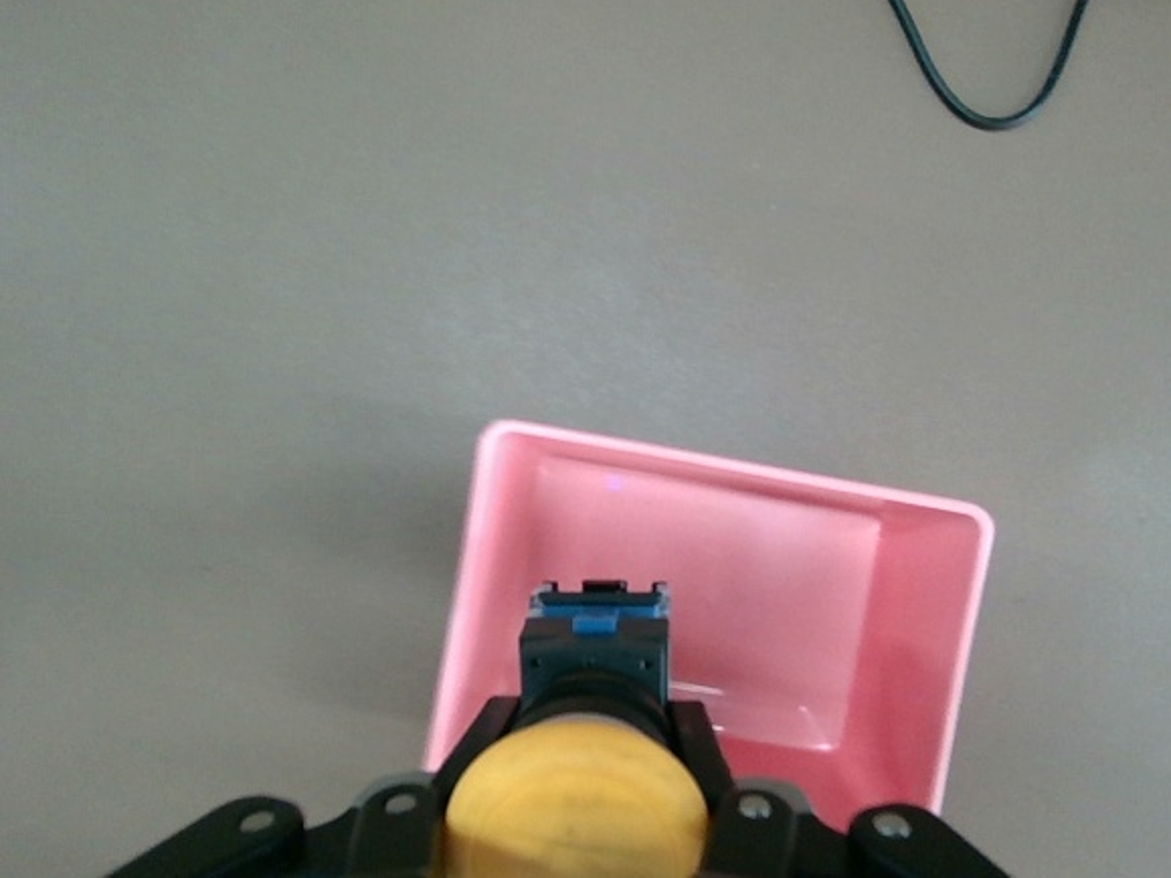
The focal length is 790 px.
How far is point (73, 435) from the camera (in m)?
0.277
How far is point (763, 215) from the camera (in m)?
0.284
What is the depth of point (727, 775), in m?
0.128
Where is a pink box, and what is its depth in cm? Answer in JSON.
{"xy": [824, 595], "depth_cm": 28.4}
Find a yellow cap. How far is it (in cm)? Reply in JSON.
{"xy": [577, 818], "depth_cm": 10.6}
